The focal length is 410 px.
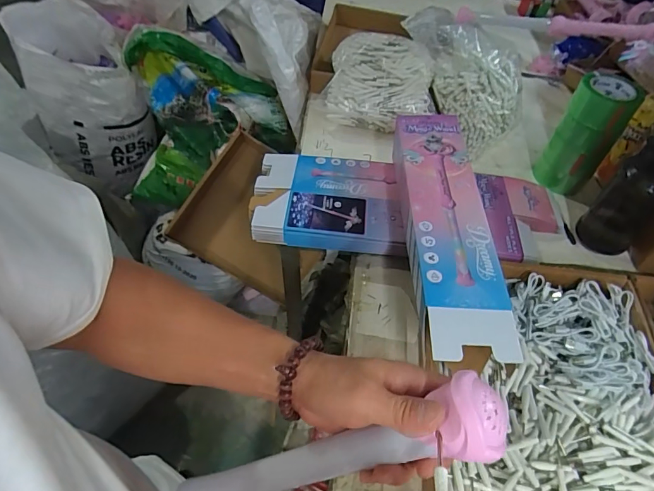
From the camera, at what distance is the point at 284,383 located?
0.288 metres

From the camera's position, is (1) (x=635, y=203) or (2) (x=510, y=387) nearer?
(2) (x=510, y=387)

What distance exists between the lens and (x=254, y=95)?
4.170 ft

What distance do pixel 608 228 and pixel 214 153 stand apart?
3.238ft

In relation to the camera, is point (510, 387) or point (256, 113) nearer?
point (510, 387)

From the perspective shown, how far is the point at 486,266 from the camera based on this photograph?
537 millimetres

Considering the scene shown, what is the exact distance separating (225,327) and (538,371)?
19.15 inches

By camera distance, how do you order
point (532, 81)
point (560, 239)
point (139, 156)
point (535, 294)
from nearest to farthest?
point (535, 294)
point (560, 239)
point (532, 81)
point (139, 156)

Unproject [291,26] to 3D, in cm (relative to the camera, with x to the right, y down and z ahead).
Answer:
(-9.1, -57.4, 110.7)

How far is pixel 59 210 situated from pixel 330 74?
79.8 cm

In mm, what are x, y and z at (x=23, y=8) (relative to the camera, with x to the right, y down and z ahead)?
(-904, -705, 1302)

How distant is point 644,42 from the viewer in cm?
93.0

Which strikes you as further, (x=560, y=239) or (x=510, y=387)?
(x=560, y=239)

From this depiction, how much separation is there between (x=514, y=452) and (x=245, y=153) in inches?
37.91

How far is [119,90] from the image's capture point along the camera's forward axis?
1.262 meters

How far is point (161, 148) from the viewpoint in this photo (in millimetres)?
1243

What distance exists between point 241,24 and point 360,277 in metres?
0.927

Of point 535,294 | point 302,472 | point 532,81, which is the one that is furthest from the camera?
point 532,81

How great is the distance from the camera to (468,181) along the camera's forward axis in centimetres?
63.1

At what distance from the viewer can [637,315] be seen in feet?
2.031

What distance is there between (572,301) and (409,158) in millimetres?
336

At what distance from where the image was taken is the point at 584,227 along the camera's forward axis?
30.05 inches

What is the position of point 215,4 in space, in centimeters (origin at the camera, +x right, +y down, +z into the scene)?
(-30.0, -65.1, 115.4)
